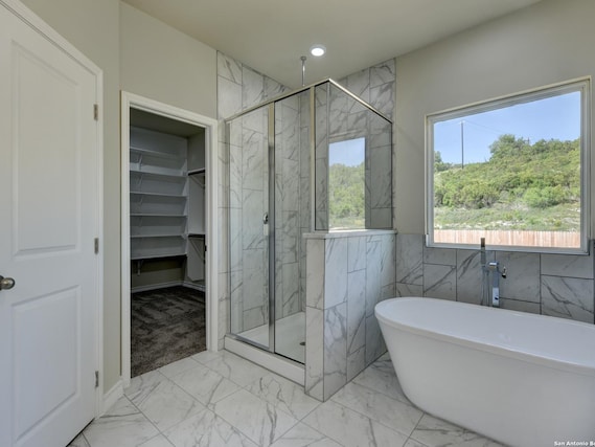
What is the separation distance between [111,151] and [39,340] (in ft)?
3.93

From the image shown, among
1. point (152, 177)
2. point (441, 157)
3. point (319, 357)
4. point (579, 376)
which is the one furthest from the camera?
point (152, 177)

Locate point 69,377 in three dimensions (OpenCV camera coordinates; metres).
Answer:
(-1.25, 0.85, 1.62)

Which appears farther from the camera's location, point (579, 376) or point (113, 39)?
point (113, 39)

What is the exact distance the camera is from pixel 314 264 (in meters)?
2.05

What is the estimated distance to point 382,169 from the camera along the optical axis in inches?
112

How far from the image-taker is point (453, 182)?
2565mm

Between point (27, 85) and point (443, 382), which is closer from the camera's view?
point (27, 85)

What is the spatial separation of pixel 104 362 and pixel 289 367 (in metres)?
1.28

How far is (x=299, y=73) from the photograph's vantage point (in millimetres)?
3206

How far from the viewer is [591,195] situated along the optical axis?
1.88 metres

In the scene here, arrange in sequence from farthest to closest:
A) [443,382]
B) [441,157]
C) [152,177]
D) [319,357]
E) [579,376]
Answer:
[152,177]
[441,157]
[319,357]
[443,382]
[579,376]

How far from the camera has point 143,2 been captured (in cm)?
218

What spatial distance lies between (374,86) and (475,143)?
3.90ft

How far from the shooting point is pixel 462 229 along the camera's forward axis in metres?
2.50

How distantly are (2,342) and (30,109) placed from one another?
1.05 metres

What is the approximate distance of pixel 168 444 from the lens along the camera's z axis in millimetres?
1601

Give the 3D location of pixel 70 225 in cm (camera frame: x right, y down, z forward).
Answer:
(-126, 1, 163)

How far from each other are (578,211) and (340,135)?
1.88m

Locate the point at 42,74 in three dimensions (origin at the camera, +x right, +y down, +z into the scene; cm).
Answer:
(-125, -73, 145)

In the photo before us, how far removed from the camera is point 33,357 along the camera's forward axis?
4.62ft

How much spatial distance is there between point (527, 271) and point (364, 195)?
143 centimetres

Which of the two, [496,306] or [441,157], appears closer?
[496,306]
